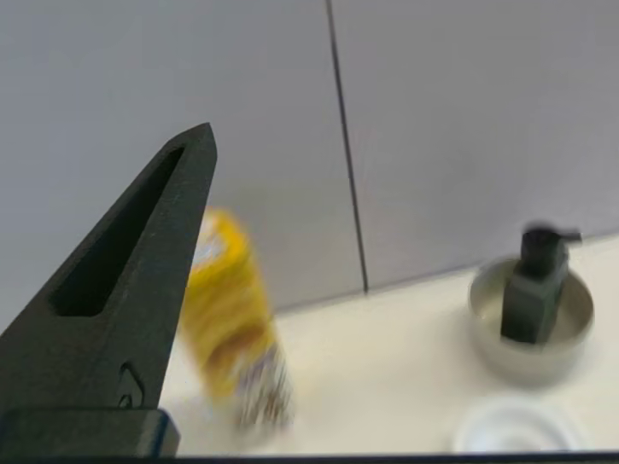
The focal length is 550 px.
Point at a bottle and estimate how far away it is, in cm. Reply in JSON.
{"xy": [535, 287], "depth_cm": 46.0}
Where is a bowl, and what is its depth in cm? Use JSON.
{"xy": [533, 353], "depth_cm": 48.4}
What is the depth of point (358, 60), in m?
0.443
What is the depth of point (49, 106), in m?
0.405
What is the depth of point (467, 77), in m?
0.478
